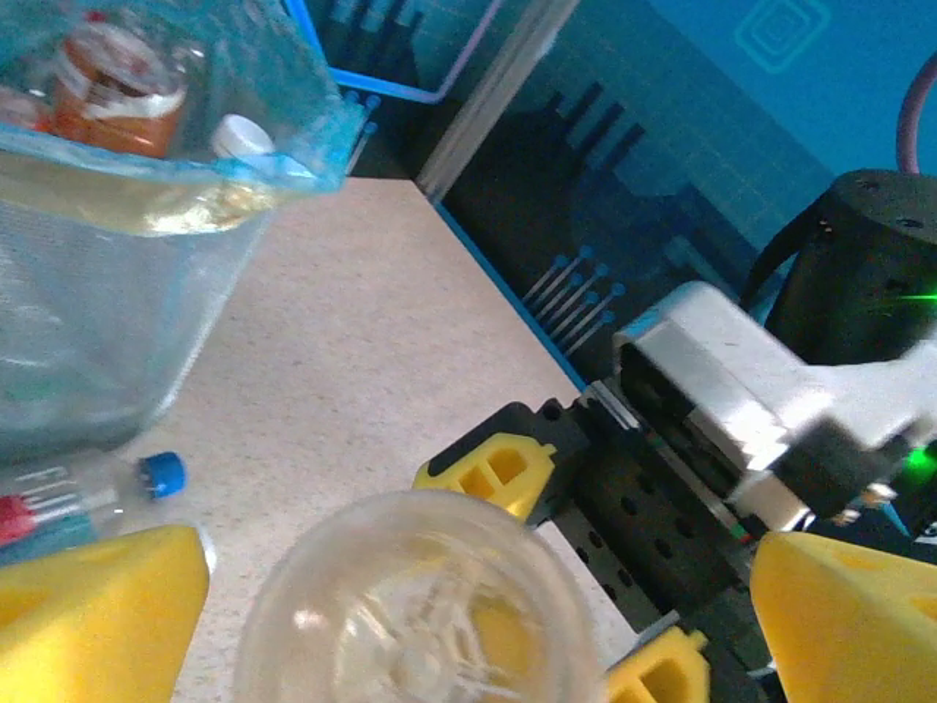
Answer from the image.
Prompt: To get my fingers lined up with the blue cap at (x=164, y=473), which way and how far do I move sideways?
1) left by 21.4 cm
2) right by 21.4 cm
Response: 1) left by 21.4 cm

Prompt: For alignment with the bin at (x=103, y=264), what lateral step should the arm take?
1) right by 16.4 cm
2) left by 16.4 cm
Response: 2) left by 16.4 cm

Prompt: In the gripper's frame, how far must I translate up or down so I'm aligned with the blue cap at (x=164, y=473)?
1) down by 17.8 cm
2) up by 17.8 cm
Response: 1) down by 17.8 cm

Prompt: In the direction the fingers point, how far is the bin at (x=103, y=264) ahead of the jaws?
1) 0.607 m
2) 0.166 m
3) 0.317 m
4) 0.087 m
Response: 2) 0.166 m

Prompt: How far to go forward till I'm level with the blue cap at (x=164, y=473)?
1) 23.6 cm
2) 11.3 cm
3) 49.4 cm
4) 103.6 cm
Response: 1) 23.6 cm

